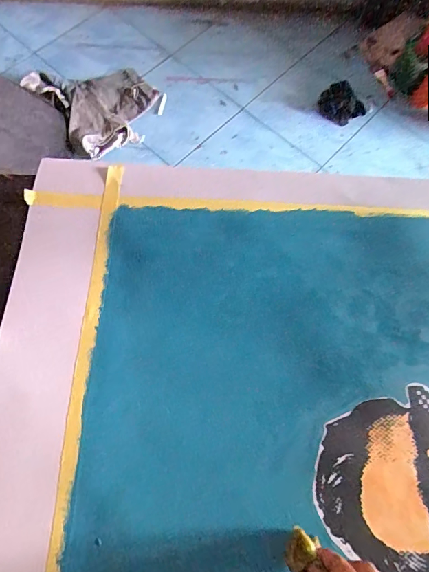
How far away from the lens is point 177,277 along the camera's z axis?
0.494m

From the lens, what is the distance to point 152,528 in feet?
1.316

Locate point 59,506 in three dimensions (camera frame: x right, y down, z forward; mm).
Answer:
(-161, 228, 397)

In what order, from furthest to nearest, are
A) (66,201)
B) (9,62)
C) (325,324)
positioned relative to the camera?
(9,62) → (66,201) → (325,324)

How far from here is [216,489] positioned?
0.420 meters

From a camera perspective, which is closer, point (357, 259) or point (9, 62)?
point (357, 259)

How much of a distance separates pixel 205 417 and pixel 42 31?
65.49 inches

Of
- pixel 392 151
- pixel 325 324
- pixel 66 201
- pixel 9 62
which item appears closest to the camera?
pixel 325 324

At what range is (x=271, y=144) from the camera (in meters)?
1.389

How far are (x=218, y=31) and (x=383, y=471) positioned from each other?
1698 millimetres

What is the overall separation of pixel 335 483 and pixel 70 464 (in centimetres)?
28.7

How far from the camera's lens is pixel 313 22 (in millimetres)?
1610

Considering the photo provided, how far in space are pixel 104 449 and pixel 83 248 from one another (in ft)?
0.822

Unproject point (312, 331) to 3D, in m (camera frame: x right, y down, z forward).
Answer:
(0.119, 0.056, 0.465)

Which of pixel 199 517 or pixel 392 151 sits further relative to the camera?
pixel 392 151

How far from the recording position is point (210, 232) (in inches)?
20.07

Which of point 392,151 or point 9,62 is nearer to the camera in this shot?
point 392,151

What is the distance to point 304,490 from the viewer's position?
41.2 cm

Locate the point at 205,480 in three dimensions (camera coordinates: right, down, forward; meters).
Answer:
(-0.010, 0.215, 0.424)

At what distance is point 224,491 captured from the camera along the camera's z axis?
41.9 centimetres

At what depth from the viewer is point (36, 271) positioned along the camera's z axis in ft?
1.618

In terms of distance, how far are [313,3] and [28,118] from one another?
127.5 cm

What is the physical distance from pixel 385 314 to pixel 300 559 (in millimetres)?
281
